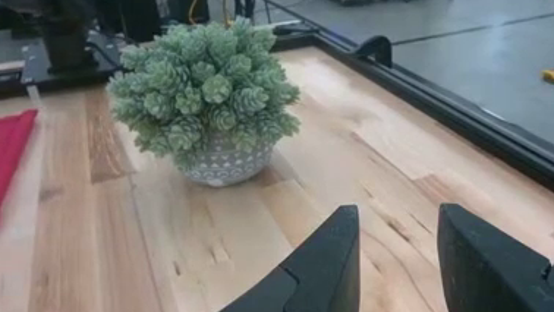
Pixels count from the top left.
- the point at column 405, row 5 z-depth: 4.291 metres
- the point at column 38, row 192 z distance from camera: 0.469 metres
- measured depth of the point at column 160, row 156: 0.398 metres
- est. distance the point at column 538, row 292 to the point at column 449, row 18: 4.202 metres
